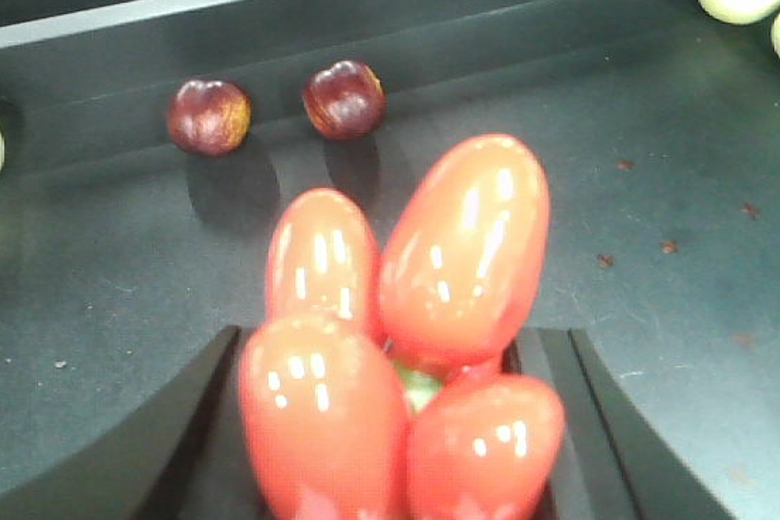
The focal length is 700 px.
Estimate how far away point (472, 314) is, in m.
0.097
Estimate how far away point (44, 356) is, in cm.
48.0
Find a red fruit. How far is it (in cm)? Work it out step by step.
Location: (324, 409)
Edges: (249, 450), (408, 423)
Size in pixels = sqrt((408 - 249)^2 + (450 - 423)^2) = 161 px
Real size: about 1.9 cm
Distance from the camera = focal length * real size / size in pixels = 700 * 1.9 / 161 = 8.3 cm
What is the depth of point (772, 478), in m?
0.423
